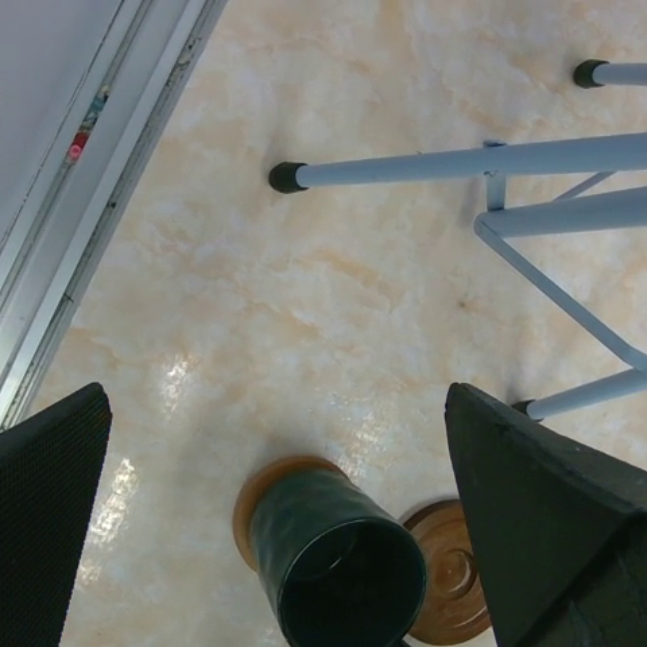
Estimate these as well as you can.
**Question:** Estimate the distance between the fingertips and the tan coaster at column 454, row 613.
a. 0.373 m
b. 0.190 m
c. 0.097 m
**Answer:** a

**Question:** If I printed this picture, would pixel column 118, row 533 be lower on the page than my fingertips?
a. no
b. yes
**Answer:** b

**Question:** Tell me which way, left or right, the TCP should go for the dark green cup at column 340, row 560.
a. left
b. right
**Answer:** b

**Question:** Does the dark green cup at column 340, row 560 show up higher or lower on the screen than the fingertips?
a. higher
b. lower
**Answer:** b

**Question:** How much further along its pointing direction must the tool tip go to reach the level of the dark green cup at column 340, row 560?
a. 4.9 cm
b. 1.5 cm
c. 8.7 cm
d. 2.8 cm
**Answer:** a

